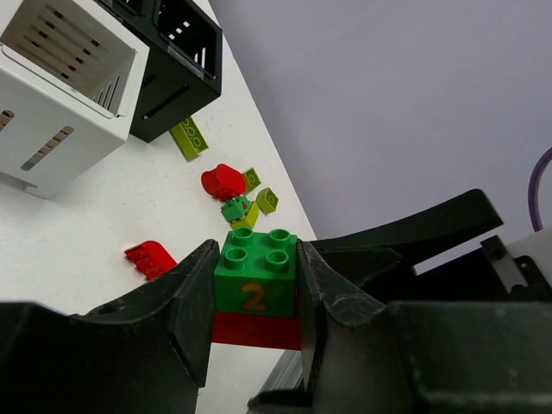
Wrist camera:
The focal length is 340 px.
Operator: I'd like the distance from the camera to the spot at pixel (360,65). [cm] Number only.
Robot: 64.4
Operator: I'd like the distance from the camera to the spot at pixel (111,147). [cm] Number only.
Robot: 24.9
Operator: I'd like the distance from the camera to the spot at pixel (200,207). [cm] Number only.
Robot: 47.3
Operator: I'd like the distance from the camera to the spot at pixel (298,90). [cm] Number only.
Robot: 70.9
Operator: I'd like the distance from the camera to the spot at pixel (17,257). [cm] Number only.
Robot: 27.8
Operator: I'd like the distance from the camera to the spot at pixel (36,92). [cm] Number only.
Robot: 20.3
